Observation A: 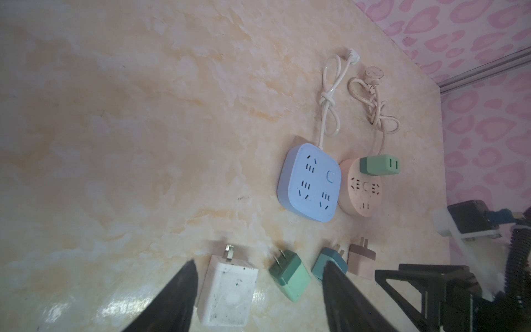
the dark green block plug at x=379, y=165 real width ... 0.032 m
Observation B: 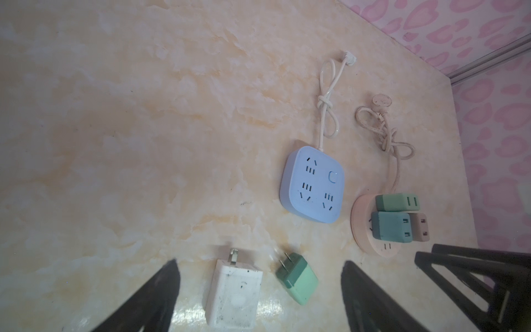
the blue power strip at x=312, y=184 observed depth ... 0.275 m
